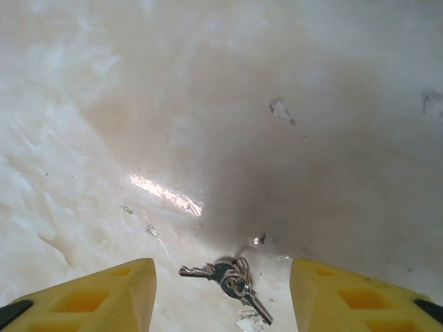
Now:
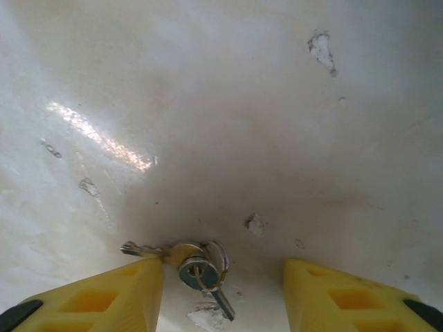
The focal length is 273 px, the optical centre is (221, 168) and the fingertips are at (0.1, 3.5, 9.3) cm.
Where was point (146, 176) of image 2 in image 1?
[187, 217]
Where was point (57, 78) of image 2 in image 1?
[125, 164]
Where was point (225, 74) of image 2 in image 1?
[221, 139]
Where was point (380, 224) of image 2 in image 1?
[367, 226]
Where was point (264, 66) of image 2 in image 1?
[245, 129]
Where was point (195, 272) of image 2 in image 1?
[231, 284]
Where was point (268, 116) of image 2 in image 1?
[256, 160]
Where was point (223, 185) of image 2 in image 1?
[238, 214]
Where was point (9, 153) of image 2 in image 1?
[103, 216]
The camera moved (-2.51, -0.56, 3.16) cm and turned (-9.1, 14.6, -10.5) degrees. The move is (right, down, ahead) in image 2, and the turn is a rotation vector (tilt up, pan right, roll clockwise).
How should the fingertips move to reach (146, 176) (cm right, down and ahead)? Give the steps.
Same point in image 1: (187, 217)
Lens distortion: small
Corrected for the turn = (187, 217) rotated by (9.1, -14.6, 10.5) degrees = (109, 161)
Shift in x = 109 - 146 = -37 px
Pixels from centre = 109 - 221 = -112 px
Depth = (focal length * move right - pixels from centre * move ahead) / shift = (273 * (-2.51) - (-112) * 3.16) / (-37) = (-685.23 - (-353.92)) / (-37) = -331.31 / (-37) = 9.0 cm
Right of the camera = (x - centre x) * depth / focal length = (146 - 221) * 9.0 / 273 = -2.5 cm
Down from the camera = (y - centre y) * depth / focal length = (176 - 168) * 9.0 / 273 = 0.3 cm
Offset = (right, down, depth) - fingertips = (-2.5, 0.3, 9.0) - (0.1, 3.5, 9.3) = (-2.6, -3.2, -0.3) cm
Between the fingers? no
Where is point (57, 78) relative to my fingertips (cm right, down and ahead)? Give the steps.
Same point in image 1: (125, 164)
Lens distortion: small
Corrected for the turn = (125, 164) rotated by (9.1, -14.6, 10.5) degrees = (41, 89)
Shift in x = 41 - 57 = -16 px
Pixels from centre = 41 - 221 = -180 px
Depth = (focal length * move right - pixels from centre * move ahead) / shift = (273 * (-2.51) - (-180) * 3.16) / (-16) = (-685.23 - (-568.8)) / (-16) = -116.43 / (-16) = 7.3 cm
Right of the camera = (x - centre x) * depth / focal length = (57 - 221) * 7.3 / 273 = -4.4 cm
Down from the camera = (y - centre y) * depth / focal length = (78 - 168) * 7.3 / 273 = -2.4 cm
Offset = (right, down, depth) - fingertips = (-4.4, -2.4, 7.3) - (0.1, 3.5, 9.3) = (-4.5, -5.9, -2.0) cm
Between the fingers? no
